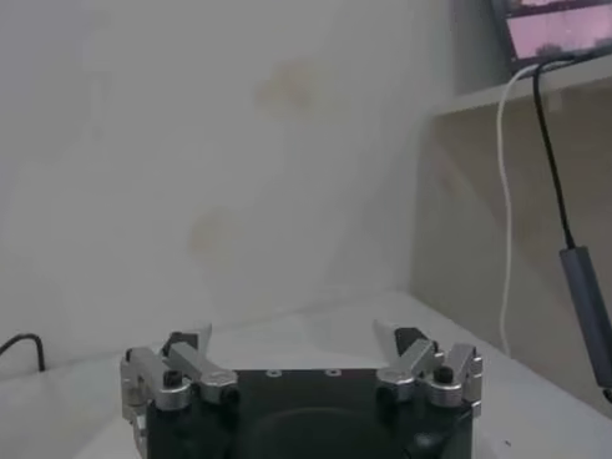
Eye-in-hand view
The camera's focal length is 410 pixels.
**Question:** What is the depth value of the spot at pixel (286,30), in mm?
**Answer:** 538mm

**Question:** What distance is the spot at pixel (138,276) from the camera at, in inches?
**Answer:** 21.2in

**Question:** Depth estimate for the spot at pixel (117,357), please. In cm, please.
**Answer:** 53.4cm

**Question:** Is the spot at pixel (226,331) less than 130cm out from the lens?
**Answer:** yes

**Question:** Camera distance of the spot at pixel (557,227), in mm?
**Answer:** 655mm

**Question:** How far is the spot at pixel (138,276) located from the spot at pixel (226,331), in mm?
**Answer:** 142mm

